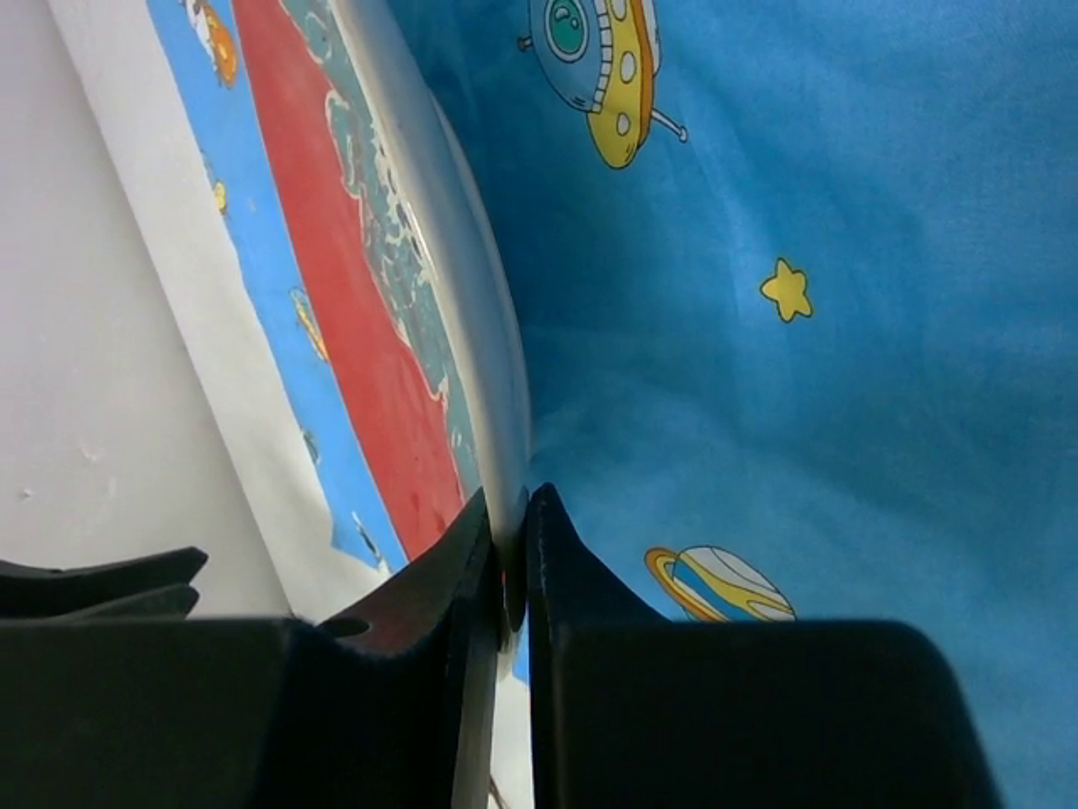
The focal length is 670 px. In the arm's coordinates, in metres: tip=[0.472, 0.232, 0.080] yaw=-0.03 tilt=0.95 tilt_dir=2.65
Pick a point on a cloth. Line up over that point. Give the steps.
Cloth: at (799, 302)
Spot straight below the gripper: (648, 434)
Gap right in the picture ≈ 0.037 m
Gap up in the picture ≈ 0.046 m
Picture right, in the arm's axes = (cos(yaw), sin(yaw)) = (cos(-0.03), sin(-0.03)) = (1.000, -0.030)
Picture up, in the arm's axes = (-sin(yaw), cos(yaw)) = (0.030, 1.000)
Move = gap right * picture right + gap up * picture up = 0.037 * (1.000, -0.030) + 0.046 * (0.030, 1.000) = (0.038, 0.045) m
Target = tip + move = (0.472, 0.232) + (0.038, 0.045) = (0.510, 0.277) m
Length of the move = sqrt(0.038^2 + 0.045^2) = 0.059 m
Lined up before moving (within 0.02 m)? 0.059 >= 0.02, so no
